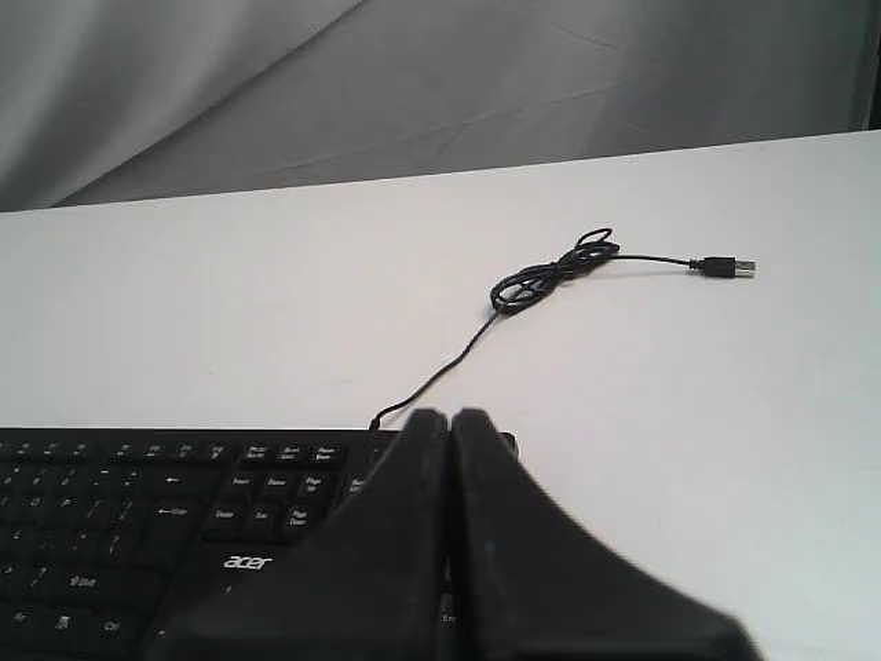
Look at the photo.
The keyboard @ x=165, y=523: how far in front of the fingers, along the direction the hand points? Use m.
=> 0.174 metres.
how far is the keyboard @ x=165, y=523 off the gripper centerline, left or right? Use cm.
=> Left 13.2 centimetres.
